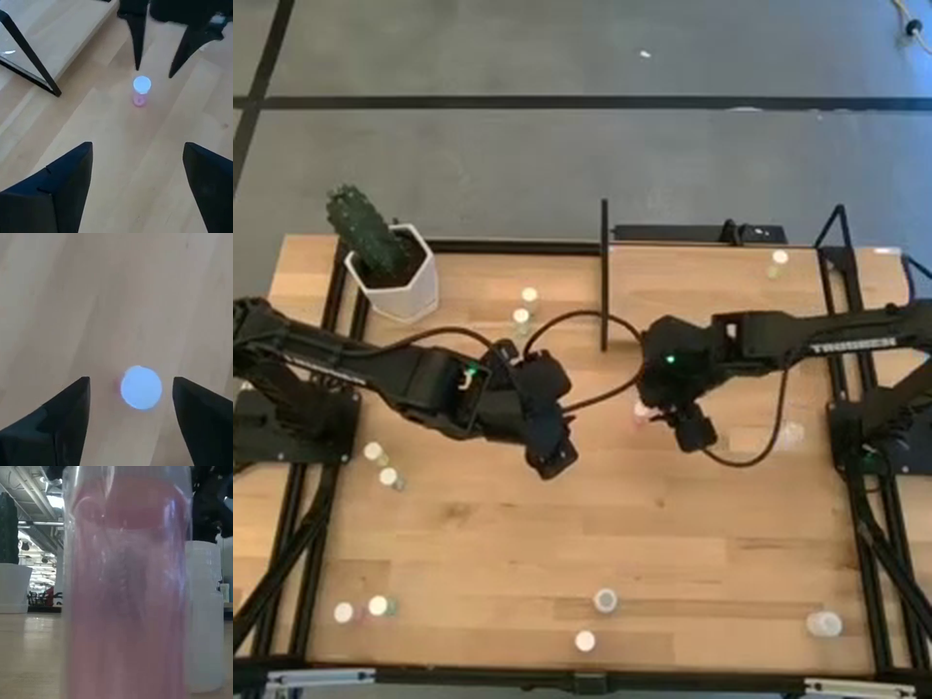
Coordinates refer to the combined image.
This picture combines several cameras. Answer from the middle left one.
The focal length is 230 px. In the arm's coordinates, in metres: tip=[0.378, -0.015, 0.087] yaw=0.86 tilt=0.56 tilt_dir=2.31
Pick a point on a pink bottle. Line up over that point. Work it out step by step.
Pink bottle: at (140, 387)
Spot straight below the gripper: (119, 394)
Offset right in the picture ~ 0.013 m
Offset up in the picture ~ 0.005 m
Picture right, in the arm's axes = (cos(yaw), sin(yaw)) = (cos(0.86), sin(0.86)) = (0.652, 0.758)
Picture up, in the arm's axes = (-sin(yaw), cos(yaw)) = (-0.758, 0.652)
Move = offset right * picture right + offset up * picture up = 0.013 * (0.652, 0.758) + 0.005 * (-0.758, 0.652) = (0.005, 0.013) m
Goal = tip + move = (0.378, -0.015) + (0.005, 0.013) = (0.383, -0.002) m
Length of the move = sqrt(0.005**2 + 0.013**2) = 0.014 m
Lined up already (within 0.02 m)? 0.014 < 0.02, so yes
